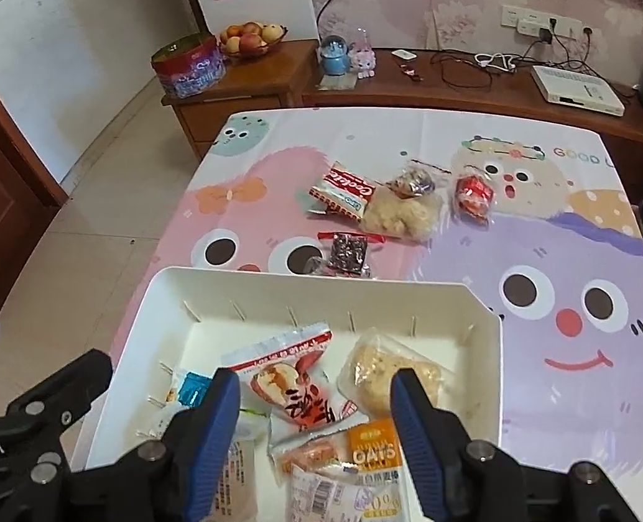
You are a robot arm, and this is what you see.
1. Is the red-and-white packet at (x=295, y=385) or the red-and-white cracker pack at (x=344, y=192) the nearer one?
the red-and-white packet
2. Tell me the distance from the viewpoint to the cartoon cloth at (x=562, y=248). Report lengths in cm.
38.5 cm
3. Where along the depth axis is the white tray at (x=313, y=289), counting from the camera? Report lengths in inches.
13.0 in
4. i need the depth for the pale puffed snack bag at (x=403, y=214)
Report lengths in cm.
42.0 cm
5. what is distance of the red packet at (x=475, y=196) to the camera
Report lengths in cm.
41.5 cm
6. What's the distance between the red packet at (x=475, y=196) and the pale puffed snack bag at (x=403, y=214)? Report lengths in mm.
90 mm
